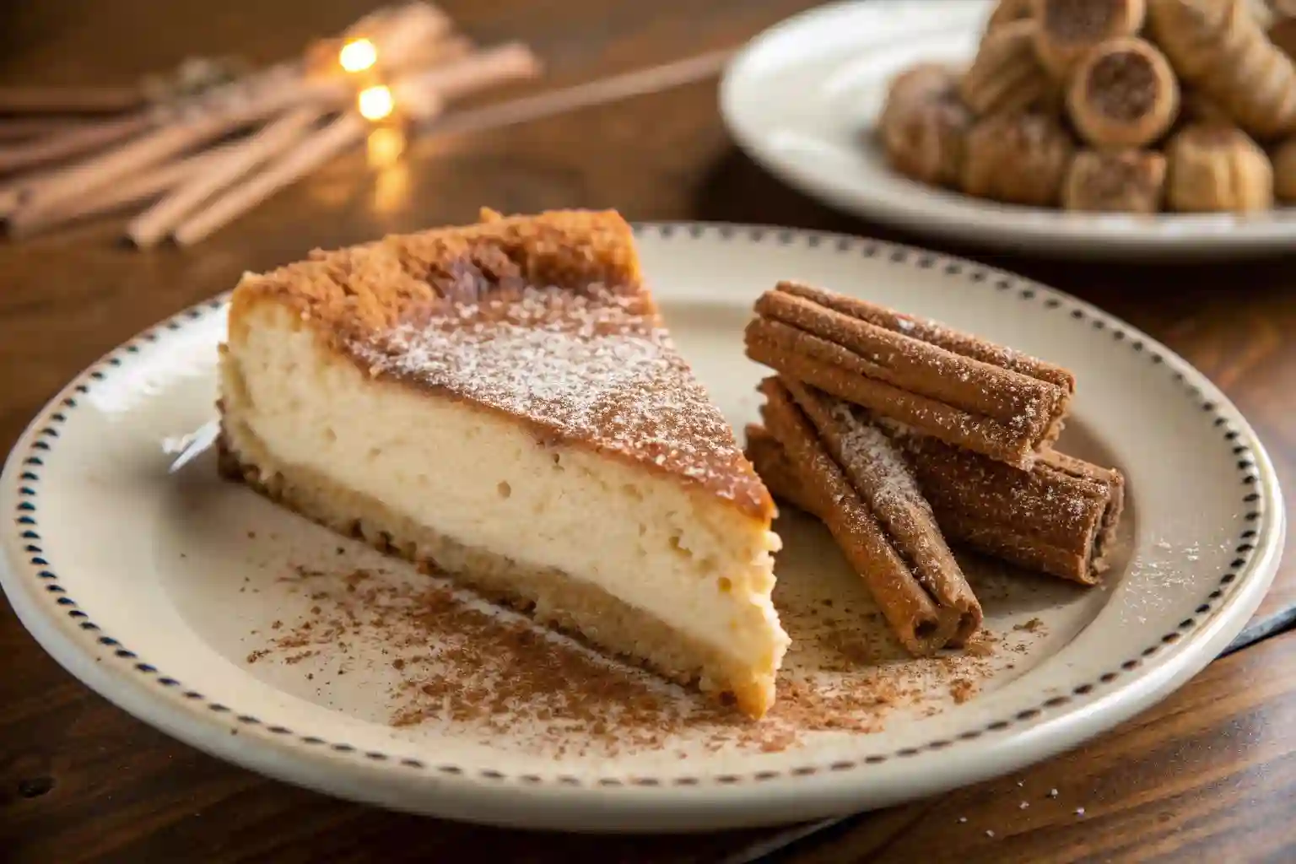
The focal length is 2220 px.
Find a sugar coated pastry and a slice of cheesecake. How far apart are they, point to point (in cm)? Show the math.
Sugar coated pastry: pixel (926, 125), depth ~ 48.7 cm
Slice of cheesecake: pixel (512, 437), depth ~ 36.8 cm
Gap across the image ~ 10.8 cm
Depth gap = 48.7 - 36.8 = 11.9 cm
Distance = sqrt(gap across the image**2 + depth gap**2) = sqrt(10.8**2 + 11.9**2) = 16.1 cm
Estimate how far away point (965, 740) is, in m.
0.31
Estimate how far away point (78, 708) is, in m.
0.34
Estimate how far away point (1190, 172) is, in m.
0.47
